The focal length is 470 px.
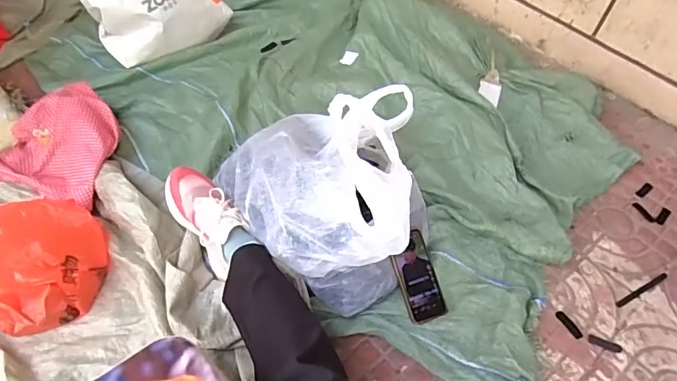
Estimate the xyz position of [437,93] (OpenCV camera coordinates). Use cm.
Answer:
(23.9, -23.2, 113.4)

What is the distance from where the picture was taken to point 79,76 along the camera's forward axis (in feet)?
4.025

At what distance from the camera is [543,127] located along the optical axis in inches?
45.26

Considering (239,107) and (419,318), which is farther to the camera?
(239,107)

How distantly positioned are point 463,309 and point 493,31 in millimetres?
974

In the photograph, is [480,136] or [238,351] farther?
[480,136]

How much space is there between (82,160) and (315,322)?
659 millimetres

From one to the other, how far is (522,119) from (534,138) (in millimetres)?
60

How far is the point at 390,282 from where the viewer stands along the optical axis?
85.4cm

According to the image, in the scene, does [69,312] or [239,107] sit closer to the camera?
[69,312]

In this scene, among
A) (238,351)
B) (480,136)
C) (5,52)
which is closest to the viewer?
(238,351)

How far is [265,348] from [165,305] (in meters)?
0.259

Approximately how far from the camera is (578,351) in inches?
33.06

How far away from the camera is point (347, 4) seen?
1.479 meters

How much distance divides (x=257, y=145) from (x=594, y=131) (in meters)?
0.797

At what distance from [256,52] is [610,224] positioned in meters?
1.006

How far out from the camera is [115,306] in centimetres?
84.5

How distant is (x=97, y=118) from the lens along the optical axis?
1.018 m

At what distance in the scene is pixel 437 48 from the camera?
4.043ft

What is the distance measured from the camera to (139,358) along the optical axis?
535 mm

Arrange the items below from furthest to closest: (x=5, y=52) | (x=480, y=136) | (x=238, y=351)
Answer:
(x=5, y=52)
(x=480, y=136)
(x=238, y=351)

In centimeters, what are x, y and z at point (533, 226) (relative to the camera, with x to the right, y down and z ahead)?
(39.9, 7.4, 96.6)

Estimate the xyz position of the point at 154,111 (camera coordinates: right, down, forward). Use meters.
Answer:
(-0.460, -0.197, 1.175)
